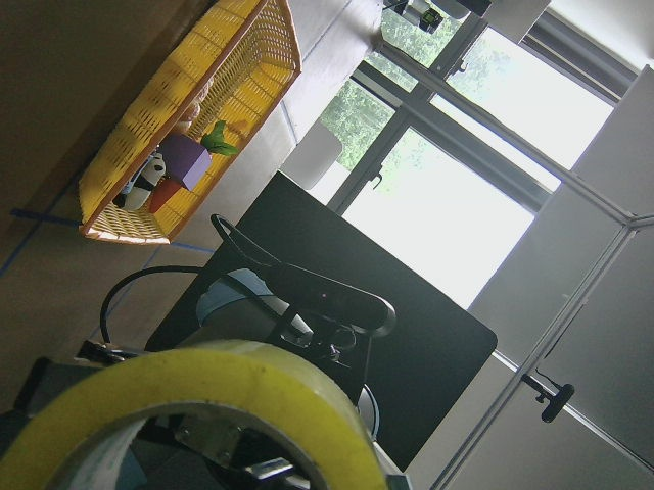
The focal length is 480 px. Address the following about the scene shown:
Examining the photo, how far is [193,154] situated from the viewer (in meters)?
0.71

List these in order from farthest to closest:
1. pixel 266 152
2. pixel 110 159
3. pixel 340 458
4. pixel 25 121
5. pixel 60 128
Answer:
1. pixel 266 152
2. pixel 110 159
3. pixel 60 128
4. pixel 25 121
5. pixel 340 458

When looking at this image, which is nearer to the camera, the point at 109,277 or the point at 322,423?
the point at 322,423

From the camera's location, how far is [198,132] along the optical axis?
80.2 centimetres

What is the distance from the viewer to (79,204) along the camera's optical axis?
65.1 cm

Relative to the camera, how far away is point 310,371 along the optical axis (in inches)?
4.92

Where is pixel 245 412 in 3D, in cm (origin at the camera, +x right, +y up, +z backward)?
(-1.9, -3.9, -11.1)

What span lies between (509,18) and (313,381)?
55.57 inches

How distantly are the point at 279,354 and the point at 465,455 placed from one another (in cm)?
134.8

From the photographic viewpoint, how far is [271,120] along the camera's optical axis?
1090 millimetres

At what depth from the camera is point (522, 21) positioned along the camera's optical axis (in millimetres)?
1247

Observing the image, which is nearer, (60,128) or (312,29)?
(60,128)

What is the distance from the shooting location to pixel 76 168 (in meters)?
0.59

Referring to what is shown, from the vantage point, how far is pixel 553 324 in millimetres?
1324

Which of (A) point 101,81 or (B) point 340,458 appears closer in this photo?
(B) point 340,458

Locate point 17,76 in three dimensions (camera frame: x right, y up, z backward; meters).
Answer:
(-0.282, 0.157, -0.431)

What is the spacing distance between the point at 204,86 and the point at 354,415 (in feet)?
1.77

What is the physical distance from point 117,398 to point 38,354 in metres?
0.87

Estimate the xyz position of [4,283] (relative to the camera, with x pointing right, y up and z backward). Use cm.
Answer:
(-42.0, -4.6, -61.7)

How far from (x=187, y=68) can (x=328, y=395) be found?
56.7cm

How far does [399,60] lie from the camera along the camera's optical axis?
54.95 inches

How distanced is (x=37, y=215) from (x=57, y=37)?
9.45 inches

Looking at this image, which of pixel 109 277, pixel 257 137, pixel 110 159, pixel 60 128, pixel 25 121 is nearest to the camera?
pixel 25 121
